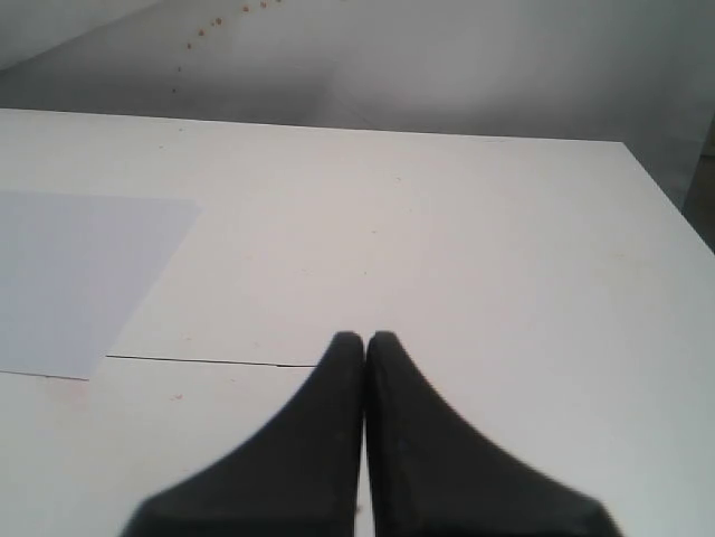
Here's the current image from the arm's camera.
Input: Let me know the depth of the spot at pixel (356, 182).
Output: 0.554 metres
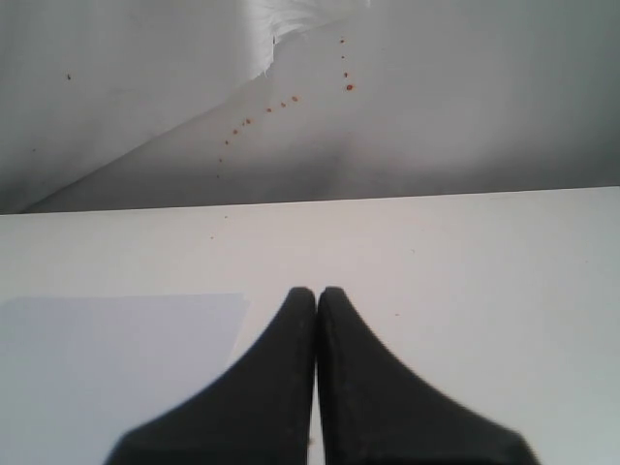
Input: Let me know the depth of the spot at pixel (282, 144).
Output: 0.710 metres
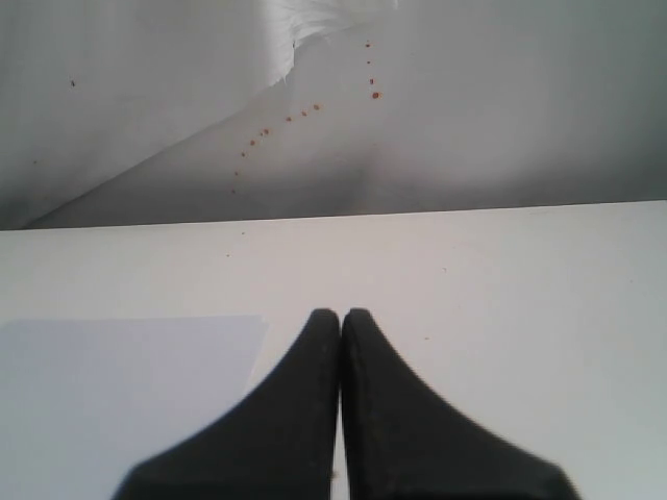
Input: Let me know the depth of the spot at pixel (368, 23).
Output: 0.592 metres
